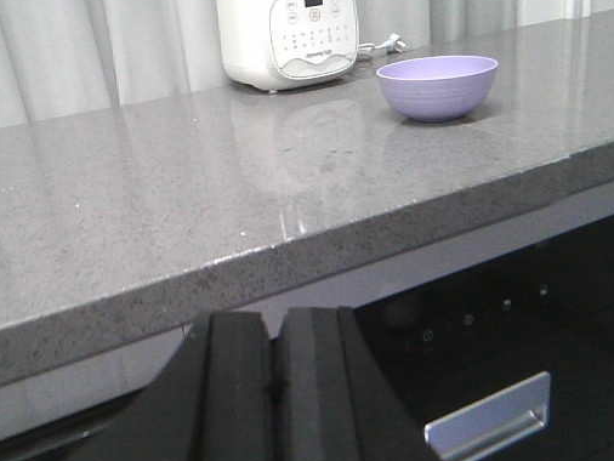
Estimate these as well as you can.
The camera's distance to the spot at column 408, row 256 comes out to 53.3 cm.
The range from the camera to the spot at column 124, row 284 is 42.1 cm.
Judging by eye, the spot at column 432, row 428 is 62.4 cm from the camera.
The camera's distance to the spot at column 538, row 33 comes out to 120.1 cm.
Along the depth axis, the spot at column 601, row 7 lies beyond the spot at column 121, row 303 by 97.7 cm.
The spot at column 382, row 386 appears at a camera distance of 9.6 cm.
